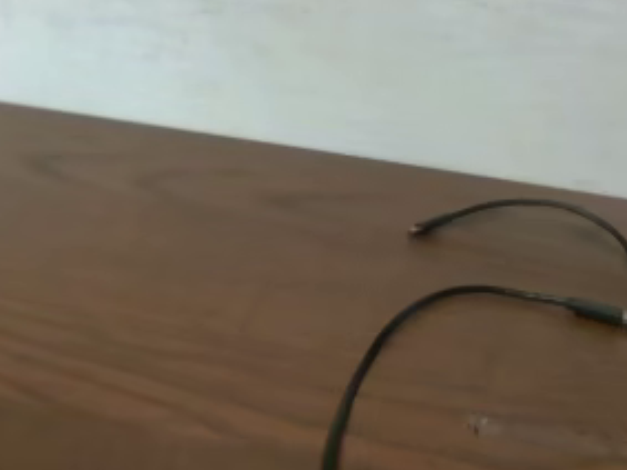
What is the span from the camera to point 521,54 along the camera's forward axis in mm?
563

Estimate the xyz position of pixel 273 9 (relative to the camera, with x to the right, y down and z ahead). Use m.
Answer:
(-0.031, -0.180, 0.587)

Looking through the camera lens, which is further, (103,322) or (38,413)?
(103,322)

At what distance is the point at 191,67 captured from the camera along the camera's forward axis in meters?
0.624

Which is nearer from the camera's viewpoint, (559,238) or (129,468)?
(129,468)

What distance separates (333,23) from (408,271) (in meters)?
0.230

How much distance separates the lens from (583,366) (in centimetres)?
39.1

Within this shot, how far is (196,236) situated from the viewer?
488mm

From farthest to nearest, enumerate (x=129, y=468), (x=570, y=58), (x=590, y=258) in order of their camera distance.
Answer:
(x=570, y=58), (x=590, y=258), (x=129, y=468)

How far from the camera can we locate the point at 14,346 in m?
0.375

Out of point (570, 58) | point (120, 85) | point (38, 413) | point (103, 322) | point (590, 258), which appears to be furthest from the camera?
point (120, 85)

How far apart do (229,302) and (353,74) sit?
25.9 centimetres

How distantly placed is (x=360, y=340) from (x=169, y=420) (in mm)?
116

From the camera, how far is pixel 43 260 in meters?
0.448

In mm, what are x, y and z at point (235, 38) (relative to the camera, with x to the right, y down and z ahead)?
(-63, -162, 605)

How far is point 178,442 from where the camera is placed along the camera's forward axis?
0.324 meters

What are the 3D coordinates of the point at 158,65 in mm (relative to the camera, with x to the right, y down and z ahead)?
(-132, -145, 630)

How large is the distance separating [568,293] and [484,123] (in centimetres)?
19.1

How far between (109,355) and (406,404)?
155 millimetres

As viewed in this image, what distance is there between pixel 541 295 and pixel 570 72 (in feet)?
0.683

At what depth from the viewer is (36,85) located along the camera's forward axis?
26.10 inches

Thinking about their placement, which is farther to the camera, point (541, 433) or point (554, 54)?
point (554, 54)

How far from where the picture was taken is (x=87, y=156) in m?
0.587
